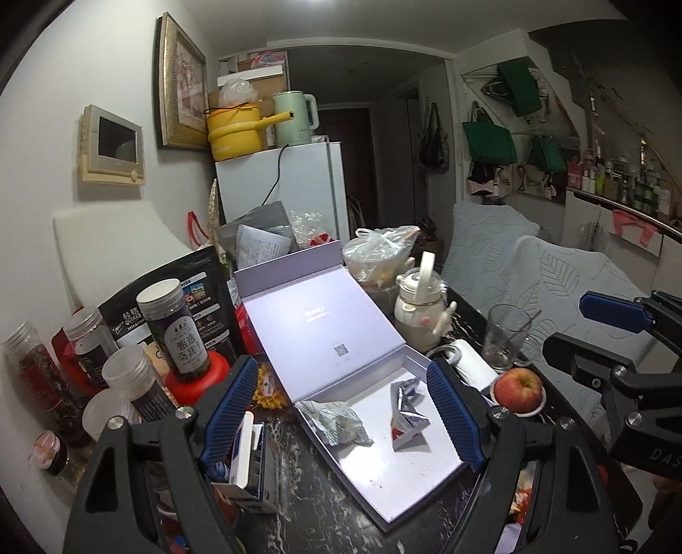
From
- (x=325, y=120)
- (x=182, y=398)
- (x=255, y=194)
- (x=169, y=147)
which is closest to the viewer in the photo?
(x=182, y=398)

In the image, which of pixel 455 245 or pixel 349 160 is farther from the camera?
pixel 349 160

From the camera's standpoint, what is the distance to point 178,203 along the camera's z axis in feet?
2.257

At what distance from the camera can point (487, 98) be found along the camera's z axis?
146.5 cm

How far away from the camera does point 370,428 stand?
36.0 centimetres

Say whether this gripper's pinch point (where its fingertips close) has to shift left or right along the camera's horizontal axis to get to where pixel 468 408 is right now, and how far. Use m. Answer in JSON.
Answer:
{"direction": "right", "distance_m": 0.044}

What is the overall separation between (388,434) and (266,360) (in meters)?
0.243

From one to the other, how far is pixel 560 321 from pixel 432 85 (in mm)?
2245

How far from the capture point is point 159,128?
509 millimetres

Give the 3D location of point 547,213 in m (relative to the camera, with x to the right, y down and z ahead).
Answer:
(1.786, -0.642, 1.655)

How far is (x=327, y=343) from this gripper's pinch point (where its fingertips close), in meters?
0.306

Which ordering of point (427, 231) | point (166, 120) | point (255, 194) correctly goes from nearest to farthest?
point (166, 120) → point (255, 194) → point (427, 231)

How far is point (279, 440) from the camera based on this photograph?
357 mm

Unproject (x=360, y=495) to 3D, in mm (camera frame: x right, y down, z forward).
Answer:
(24, 237, 230)

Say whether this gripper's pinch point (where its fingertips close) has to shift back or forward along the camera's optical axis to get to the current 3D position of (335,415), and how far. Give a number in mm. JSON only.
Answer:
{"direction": "forward", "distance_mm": 183}

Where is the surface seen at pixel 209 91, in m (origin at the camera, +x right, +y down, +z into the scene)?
(-0.598, -0.905, 0.838)

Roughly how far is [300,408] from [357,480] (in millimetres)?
132

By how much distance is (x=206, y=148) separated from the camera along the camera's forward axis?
88.5 cm

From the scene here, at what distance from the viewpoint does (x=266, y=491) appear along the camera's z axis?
235 millimetres

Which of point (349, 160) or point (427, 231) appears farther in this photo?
point (349, 160)

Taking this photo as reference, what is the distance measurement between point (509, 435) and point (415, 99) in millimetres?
3314

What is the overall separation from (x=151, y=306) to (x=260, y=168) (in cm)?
85.6

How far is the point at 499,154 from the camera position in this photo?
148.0 cm

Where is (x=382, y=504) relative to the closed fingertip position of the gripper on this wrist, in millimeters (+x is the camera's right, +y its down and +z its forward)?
(55, 240, 115)

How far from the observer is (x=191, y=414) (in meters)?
0.070

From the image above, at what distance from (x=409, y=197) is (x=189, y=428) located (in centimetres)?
340.6

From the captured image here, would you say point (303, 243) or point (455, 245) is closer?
point (303, 243)
